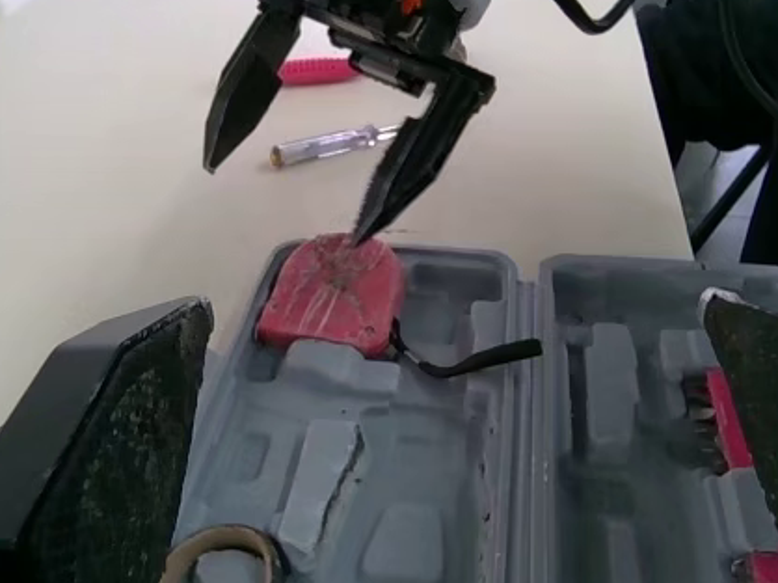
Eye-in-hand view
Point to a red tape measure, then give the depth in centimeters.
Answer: (334, 297), 32.5 cm
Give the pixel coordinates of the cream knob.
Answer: cream knob not found
